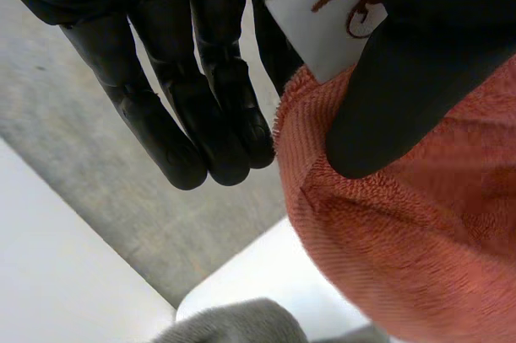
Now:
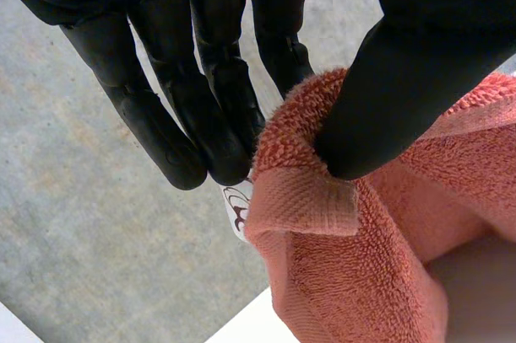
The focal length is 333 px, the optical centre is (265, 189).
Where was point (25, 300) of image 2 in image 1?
[80, 197]
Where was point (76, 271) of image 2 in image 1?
[123, 172]
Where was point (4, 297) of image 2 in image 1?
[62, 192]
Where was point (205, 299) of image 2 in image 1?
[245, 206]
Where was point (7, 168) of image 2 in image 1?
[52, 67]
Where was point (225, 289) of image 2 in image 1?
[265, 198]
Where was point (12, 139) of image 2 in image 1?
[54, 36]
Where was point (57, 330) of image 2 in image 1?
[110, 226]
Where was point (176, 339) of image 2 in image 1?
[218, 242]
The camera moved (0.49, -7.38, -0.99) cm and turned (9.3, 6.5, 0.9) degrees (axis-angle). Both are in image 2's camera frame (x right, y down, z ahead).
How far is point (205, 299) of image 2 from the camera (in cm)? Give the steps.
Same point in image 1: (245, 206)
Lens distortion: small
Without the rotation = (245, 206) rotated by (-9.3, -6.5, -0.9) degrees = (206, 262)
Disparity in y = 262 − 299 = -37 px
Pixels from centre = 262 − 189 = 73 px
Depth = (focal length × move down − pixels from centre × move ahead) / disparity = (333 × (-7.38) − 73 × (-0.99)) / (-37) = (-2457.54 − (-72.27)) / (-37) = -2385.27 / (-37) = 64.5 cm
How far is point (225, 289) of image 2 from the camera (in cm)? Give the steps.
Same point in image 1: (265, 198)
Lens distortion: small
Without the rotation = (265, 198) rotated by (-9.3, -6.5, -0.9) degrees = (227, 253)
Disparity in y = 253 − 289 = -36 px
Pixels from centre = 253 − 189 = 64 px
Depth = (focal length × move down − pixels from centre × move ahead) / disparity = (333 × (-7.38) − 64 × (-0.99)) / (-36) = (-2457.54 − (-63.36)) / (-36) = -2394.18 / (-36) = 66.5 cm
